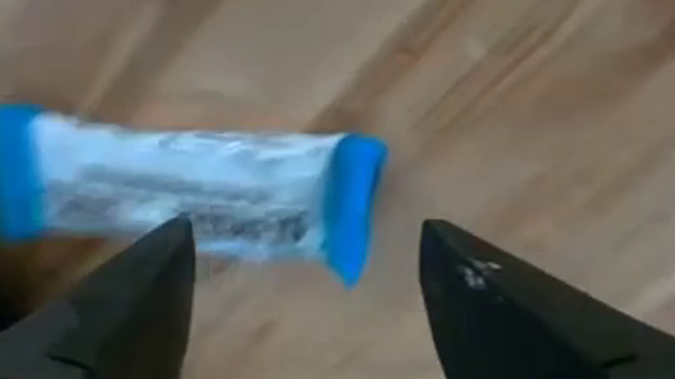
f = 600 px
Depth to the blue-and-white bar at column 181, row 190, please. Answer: 13.6cm
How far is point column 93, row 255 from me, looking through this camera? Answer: 16.1cm
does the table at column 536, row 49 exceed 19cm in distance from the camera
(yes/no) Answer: no
